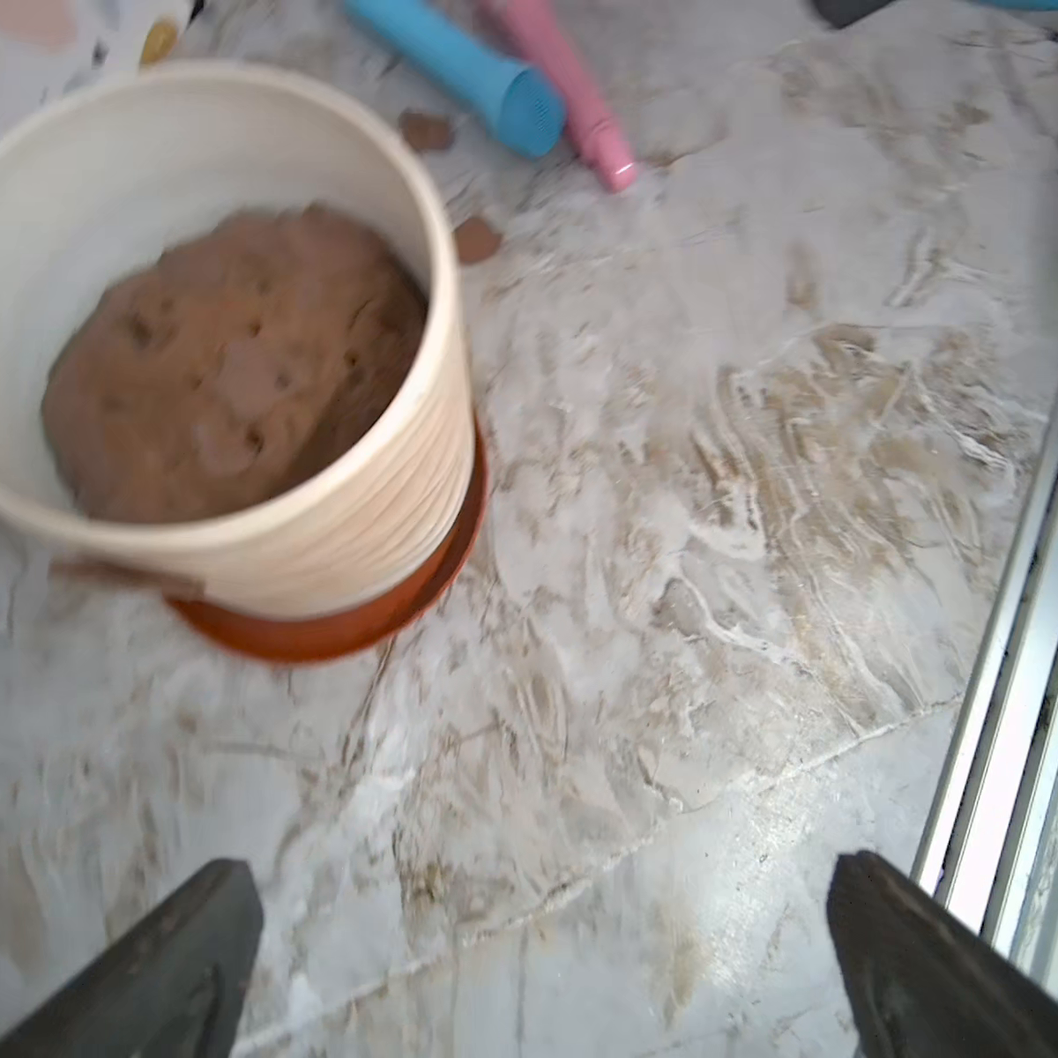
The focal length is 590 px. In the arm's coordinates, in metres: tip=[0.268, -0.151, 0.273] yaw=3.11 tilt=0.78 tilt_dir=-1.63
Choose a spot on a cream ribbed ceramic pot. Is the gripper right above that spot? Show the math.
Cream ribbed ceramic pot: at (118, 174)
Spot straight below the gripper: (537, 789)
Error right in the image ~ -0.187 m
Error up in the image ~ 0.252 m
Image right, in the arm's axes = (cos(yaw), sin(yaw)) = (cos(3.11), sin(3.11)) = (-1.000, 0.032)
Image up, in the arm's axes = (-sin(yaw), cos(yaw)) = (-0.032, -1.000)
Move = error right * image right + error up * image up = -0.187 * (-1.000, 0.032) + 0.252 * (-0.032, -1.000) = (0.179, -0.258) m
Goal = tip + move = (0.268, -0.151) + (0.179, -0.258) = (0.447, -0.409) m
Distance to move = sqrt(0.179**2 + (-0.258)**2) = 0.314 m
Lined up (within 0.02 m)? 0.314 >= 0.02, so no
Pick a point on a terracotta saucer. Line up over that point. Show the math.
Terracotta saucer: at (330, 637)
Spot straight below the gripper: (537, 789)
Error right in the image ~ -0.123 m
Error up in the image ~ 0.081 m
Image right, in the arm's axes = (cos(yaw), sin(yaw)) = (cos(3.11), sin(3.11)) = (-1.000, 0.032)
Image up, in the arm's axes = (-sin(yaw), cos(yaw)) = (-0.032, -1.000)
Move = error right * image right + error up * image up = -0.123 * (-1.000, 0.032) + 0.081 * (-0.032, -1.000) = (0.120, -0.085) m
Goal = tip + move = (0.268, -0.151) + (0.120, -0.085) = (0.388, -0.236) m
Distance to move = sqrt(0.120**2 + (-0.085)**2) = 0.147 m
Lined up before moving (within 0.02 m)? 0.147 >= 0.02, so no
